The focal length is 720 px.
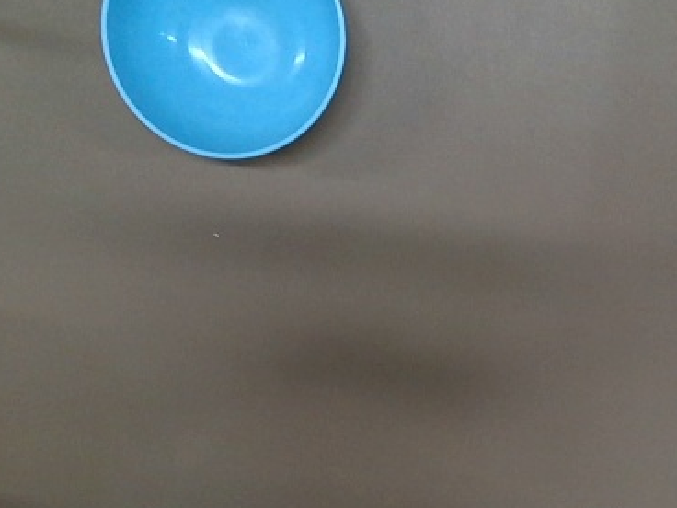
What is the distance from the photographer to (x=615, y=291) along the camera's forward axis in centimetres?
46.3

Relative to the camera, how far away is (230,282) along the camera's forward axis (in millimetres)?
487

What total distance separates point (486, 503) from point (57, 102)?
15.62 inches

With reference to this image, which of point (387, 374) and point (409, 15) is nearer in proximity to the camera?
point (409, 15)

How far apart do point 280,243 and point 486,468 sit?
21.6 cm

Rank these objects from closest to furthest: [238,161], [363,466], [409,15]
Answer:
[409,15] → [238,161] → [363,466]

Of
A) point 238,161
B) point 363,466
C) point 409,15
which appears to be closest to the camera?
point 409,15

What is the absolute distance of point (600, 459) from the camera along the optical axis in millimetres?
490

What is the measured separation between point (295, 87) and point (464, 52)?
4.22 inches

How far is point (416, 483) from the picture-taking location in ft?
1.662

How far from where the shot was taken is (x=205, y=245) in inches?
19.05

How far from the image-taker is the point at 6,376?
1.699 ft

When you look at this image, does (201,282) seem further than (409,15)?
Yes

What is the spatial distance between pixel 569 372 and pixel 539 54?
0.214m

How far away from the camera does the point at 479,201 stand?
0.459 metres

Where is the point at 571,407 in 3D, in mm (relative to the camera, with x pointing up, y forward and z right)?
(-108, 483, 163)

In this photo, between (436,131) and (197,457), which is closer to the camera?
(436,131)

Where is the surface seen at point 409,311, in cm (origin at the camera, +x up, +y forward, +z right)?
(-3.9, 47.9, 4.9)

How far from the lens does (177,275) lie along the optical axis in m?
0.490

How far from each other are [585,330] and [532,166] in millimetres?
119

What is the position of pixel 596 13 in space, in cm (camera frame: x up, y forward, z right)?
(14.9, 42.7, 16.0)

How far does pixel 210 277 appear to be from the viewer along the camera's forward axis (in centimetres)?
48.8

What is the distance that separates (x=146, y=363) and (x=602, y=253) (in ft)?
1.046
